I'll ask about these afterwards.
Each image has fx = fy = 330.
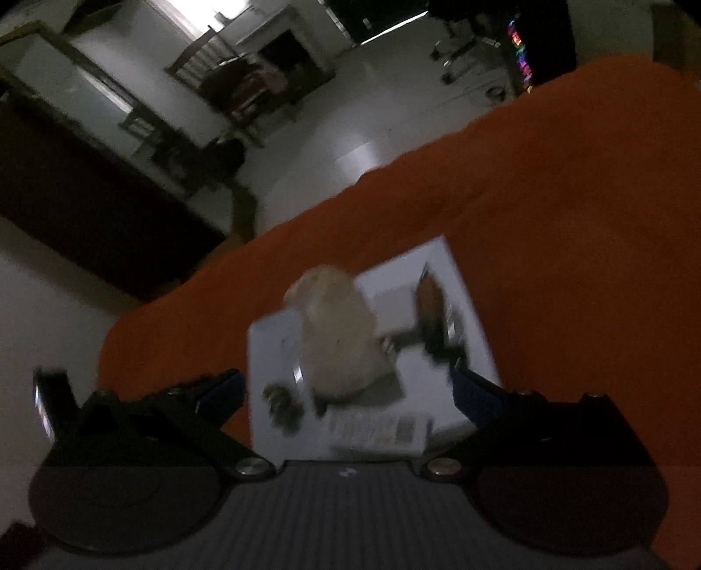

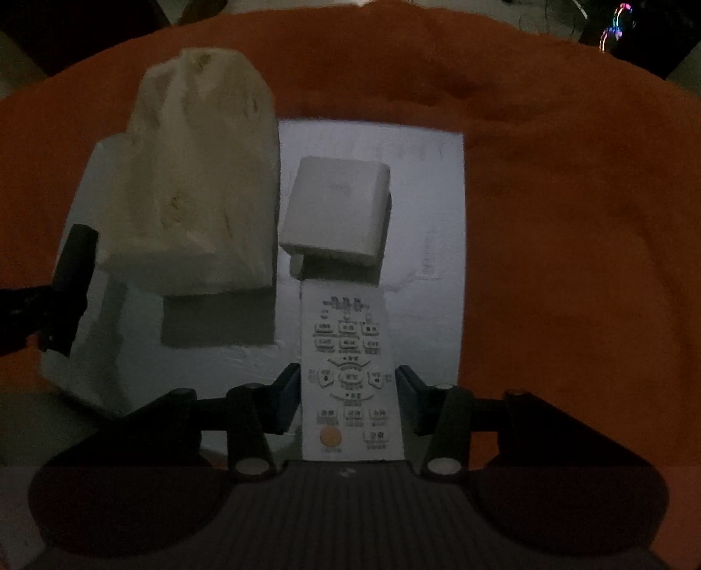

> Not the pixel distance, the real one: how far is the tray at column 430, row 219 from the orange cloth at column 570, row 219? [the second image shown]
13.9 cm.
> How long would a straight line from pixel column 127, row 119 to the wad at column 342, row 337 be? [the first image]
231.4 cm.
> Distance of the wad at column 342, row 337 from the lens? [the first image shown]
35.0 cm.
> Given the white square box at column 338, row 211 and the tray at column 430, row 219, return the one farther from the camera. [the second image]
The tray.
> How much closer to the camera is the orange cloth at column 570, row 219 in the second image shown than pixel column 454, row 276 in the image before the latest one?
16.6 cm.
